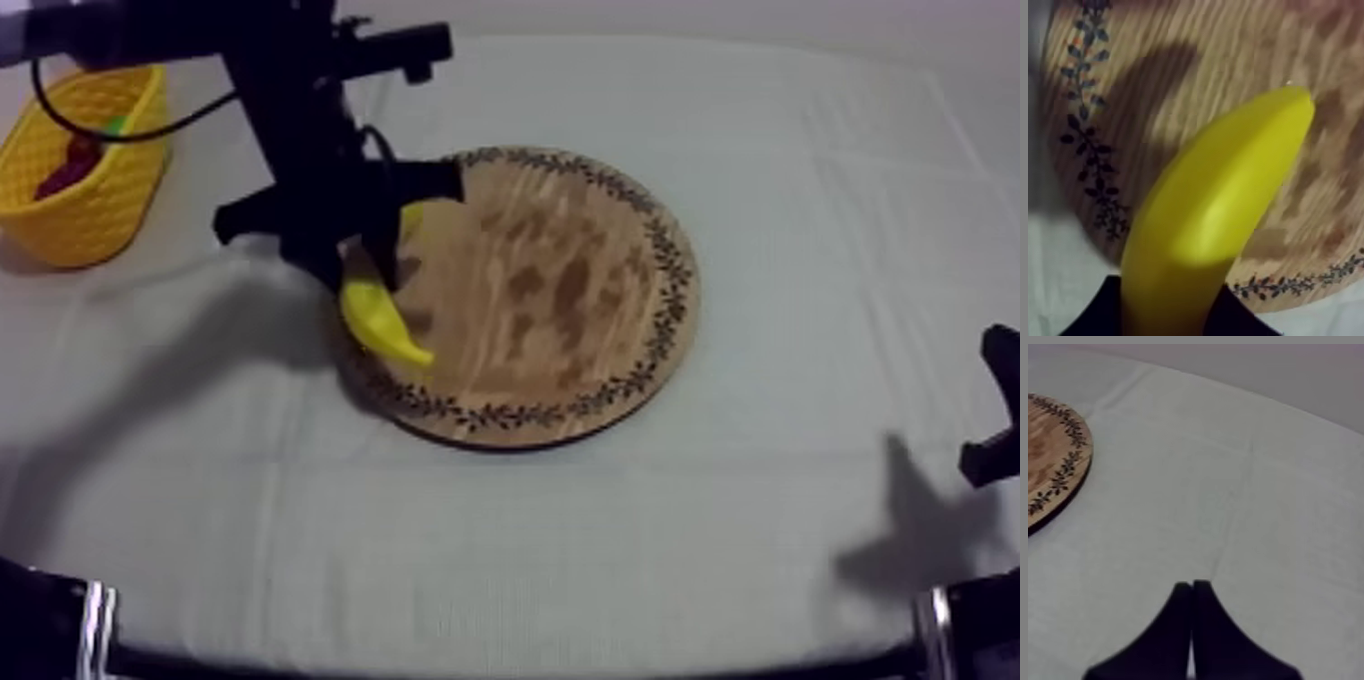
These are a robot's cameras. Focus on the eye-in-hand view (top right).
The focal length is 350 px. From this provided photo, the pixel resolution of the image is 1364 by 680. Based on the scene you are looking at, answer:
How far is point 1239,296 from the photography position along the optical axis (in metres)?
0.25

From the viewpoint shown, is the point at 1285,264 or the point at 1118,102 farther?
the point at 1285,264

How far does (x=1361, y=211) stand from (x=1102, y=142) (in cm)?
19.8

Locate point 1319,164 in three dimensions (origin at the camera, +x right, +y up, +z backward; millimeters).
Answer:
(87, 3, -231)

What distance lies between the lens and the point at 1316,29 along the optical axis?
0.20m

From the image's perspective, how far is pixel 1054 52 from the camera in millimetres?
172

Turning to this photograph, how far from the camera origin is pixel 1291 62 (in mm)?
204

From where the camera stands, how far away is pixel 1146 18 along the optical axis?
0.580 ft

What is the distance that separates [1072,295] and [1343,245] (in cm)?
21.6

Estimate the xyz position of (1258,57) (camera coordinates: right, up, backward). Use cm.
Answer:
(3.8, 6.6, -19.8)

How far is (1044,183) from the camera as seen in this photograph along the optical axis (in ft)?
0.68

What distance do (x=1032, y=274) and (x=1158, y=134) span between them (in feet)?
0.47

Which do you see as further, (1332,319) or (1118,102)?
(1332,319)

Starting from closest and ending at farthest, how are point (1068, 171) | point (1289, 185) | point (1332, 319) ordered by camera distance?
point (1068, 171)
point (1289, 185)
point (1332, 319)

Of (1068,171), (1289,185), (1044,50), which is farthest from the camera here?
(1289,185)

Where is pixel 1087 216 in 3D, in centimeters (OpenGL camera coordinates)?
(-6.9, -3.1, -21.1)

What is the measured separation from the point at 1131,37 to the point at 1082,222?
0.388ft

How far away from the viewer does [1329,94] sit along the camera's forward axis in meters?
0.21

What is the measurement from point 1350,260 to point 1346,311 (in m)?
0.08

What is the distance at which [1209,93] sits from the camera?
0.20 metres

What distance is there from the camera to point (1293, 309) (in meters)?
0.28

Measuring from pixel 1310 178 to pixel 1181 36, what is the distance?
0.424 feet

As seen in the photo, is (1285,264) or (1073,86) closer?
(1073,86)
